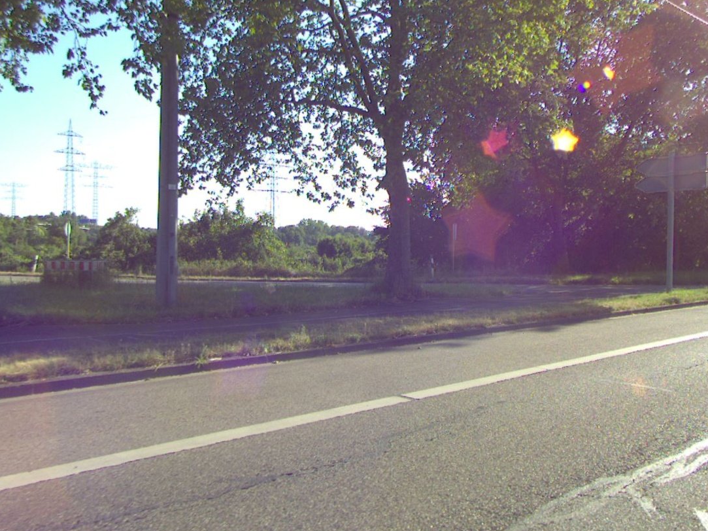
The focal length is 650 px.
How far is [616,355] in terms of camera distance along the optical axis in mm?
9525

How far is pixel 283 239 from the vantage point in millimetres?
41660

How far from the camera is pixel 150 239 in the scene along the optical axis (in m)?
42.5

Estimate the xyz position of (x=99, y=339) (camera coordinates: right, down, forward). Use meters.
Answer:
(-3.68, 1.03, 9.18)

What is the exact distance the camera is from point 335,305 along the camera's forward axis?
51.7 feet

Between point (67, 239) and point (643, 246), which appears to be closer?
point (67, 239)

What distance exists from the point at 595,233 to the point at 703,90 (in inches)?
495

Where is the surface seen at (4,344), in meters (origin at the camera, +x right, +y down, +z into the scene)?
(-4.81, 1.06, 8.68)

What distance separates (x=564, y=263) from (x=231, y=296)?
2651 centimetres

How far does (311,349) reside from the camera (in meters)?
9.17

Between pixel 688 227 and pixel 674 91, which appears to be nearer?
pixel 674 91

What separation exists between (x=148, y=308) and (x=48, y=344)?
4.20 m

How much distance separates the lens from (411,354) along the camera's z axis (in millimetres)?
9191

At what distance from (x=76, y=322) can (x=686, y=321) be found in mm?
12185

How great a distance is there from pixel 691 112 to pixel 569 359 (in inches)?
1220

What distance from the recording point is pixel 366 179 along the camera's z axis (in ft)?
65.6

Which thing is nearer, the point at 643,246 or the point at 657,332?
the point at 657,332

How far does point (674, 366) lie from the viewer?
8731mm

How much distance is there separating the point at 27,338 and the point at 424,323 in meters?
6.39

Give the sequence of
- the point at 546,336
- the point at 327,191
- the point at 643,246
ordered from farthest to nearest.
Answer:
the point at 643,246
the point at 327,191
the point at 546,336

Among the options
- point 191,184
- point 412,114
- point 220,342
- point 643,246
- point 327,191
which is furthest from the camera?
point 643,246

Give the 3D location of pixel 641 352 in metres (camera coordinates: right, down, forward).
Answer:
(4.21, 1.23, 9.85)

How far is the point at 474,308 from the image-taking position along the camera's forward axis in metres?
14.0
